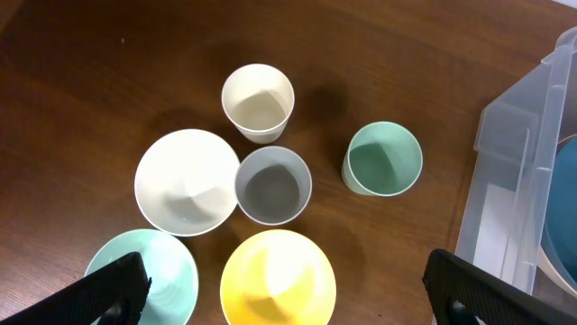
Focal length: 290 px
Starting from the middle of the photo, should the arm slide right or left to touch the teal cup @ [383, 158]? Return JSON.
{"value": "right"}
After spinning the image a full circle, would the teal cup @ [383, 158] lie right or left of centre? Return JSON.
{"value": "right"}
